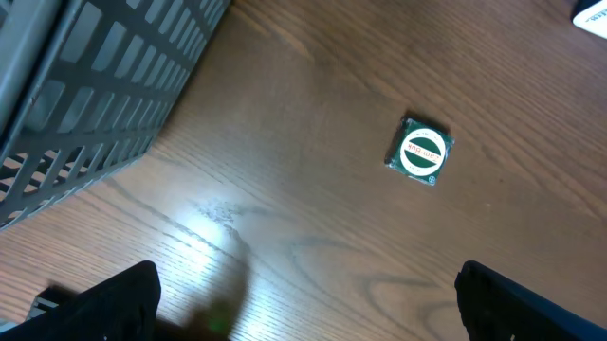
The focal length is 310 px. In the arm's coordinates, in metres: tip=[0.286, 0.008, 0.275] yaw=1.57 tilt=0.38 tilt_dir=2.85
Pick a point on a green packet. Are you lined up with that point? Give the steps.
Green packet: at (418, 154)
Where the gripper would land: (278, 177)
Error right in the image ~ 0.163 m
Error up in the image ~ 0.030 m
Image right, in the arm's axes = (cos(yaw), sin(yaw)) = (cos(1.57), sin(1.57)) = (0.001, 1.000)
Image up, in the arm's axes = (-sin(yaw), cos(yaw)) = (-1.000, 0.001)
Move = error right * image right + error up * image up = 0.163 * (0.001, 1.000) + 0.030 * (-1.000, 0.001) = (-0.030, 0.163) m
New position = tip + move = (0.286, 0.008) + (-0.030, 0.163) = (0.256, 0.171) m
Length of the move = sqrt((-0.030)**2 + 0.163**2) = 0.166 m
Lined up (within 0.02 m)? 0.166 >= 0.02, so no
